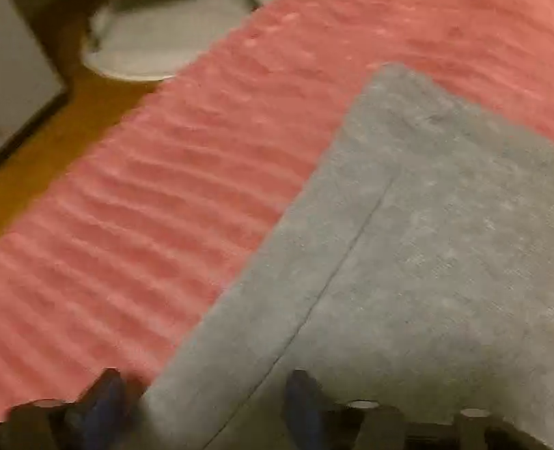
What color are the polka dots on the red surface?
No dots; it has ridges
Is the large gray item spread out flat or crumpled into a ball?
Spread out flat
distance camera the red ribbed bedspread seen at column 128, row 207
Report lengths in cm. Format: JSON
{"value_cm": 19}
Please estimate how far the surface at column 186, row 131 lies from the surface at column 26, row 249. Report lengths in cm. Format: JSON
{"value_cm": 8}
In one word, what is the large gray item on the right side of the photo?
Cloth
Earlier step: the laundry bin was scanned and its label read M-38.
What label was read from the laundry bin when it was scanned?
The laundry bin's label read M-38.
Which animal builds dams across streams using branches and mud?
The beaver builds dams from branches and mud.
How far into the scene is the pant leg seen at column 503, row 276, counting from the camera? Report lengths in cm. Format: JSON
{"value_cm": 15}
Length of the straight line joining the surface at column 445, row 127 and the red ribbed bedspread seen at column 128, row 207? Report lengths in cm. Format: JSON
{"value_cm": 13}
